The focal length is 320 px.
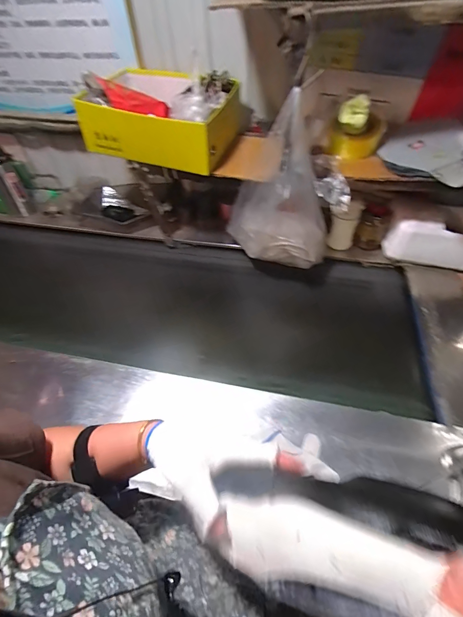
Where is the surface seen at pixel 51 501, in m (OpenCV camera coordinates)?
(-0.148, 0.160, 0.267)

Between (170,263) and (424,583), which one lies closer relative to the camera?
(424,583)

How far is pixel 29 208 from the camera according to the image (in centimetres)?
110.9

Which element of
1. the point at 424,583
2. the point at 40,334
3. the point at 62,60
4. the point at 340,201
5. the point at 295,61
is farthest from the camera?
the point at 40,334

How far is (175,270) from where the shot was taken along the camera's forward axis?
0.965 meters

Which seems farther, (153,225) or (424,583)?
(153,225)

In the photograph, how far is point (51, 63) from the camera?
2.768 feet

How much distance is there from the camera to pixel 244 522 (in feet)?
0.969

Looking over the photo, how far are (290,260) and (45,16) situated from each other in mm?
813

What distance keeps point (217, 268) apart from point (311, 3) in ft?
1.953

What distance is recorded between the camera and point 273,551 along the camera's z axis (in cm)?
28.4

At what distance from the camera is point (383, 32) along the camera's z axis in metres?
0.698

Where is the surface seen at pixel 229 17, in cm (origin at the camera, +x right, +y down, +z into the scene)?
(-0.4, -69.7, 77.6)

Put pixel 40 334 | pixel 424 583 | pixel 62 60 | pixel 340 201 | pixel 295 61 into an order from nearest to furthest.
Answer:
pixel 424 583 < pixel 295 61 < pixel 340 201 < pixel 62 60 < pixel 40 334

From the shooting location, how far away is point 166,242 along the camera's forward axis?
1045 mm

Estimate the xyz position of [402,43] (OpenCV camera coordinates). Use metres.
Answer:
(0.386, -0.598, 0.729)

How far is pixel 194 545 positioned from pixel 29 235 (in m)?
1.081

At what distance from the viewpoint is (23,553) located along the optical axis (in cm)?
22.0

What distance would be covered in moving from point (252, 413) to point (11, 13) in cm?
108.1

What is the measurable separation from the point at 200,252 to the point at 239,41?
22.71 inches

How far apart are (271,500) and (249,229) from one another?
2.220 ft

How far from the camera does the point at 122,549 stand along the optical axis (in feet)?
0.962
